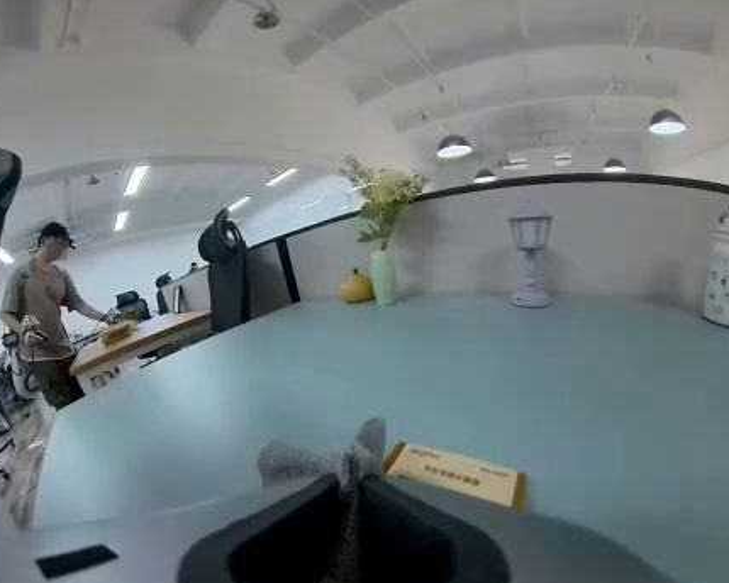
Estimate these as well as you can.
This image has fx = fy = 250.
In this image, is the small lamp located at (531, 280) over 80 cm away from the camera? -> Nope.
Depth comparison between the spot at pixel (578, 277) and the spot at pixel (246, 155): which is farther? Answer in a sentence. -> The spot at pixel (246, 155) is the more distant one.
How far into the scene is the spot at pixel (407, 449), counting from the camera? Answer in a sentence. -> It's about 13.6 cm away.
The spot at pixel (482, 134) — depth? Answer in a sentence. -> Its depth is about 519.6 cm.
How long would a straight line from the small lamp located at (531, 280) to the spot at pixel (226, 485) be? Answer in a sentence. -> My estimate is 53.8 cm.
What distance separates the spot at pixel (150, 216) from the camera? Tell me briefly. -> Depth: 413.3 cm.
